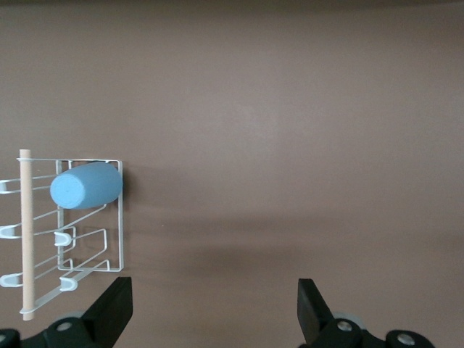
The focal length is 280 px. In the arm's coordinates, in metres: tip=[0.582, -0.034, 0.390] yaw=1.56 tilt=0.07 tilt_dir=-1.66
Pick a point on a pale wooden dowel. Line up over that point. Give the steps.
Pale wooden dowel: pixel (25, 154)
Going straight down, the gripper lands at: (242, 192)
Offset right in the image ≈ -0.305 m
Offset up in the image ≈ 0.082 m
Image right, in the arm's axes = (cos(yaw), sin(yaw)) = (cos(1.56), sin(1.56)) = (0.011, 1.000)
Image up, in the arm's axes = (-sin(yaw), cos(yaw)) = (-1.000, 0.011)
Move = offset right × image right + offset up × image up = -0.305 × (0.011, 1.000) + 0.082 × (-1.000, 0.011) = (-0.085, -0.304) m
Target = tip + move = (0.582, -0.034) + (-0.085, -0.304) = (0.497, -0.338) m
Distance to move = √((-0.085)² + (-0.304)²) = 0.316 m
Lined up already (within 0.02 m)? 0.316 ≥ 0.02, so no
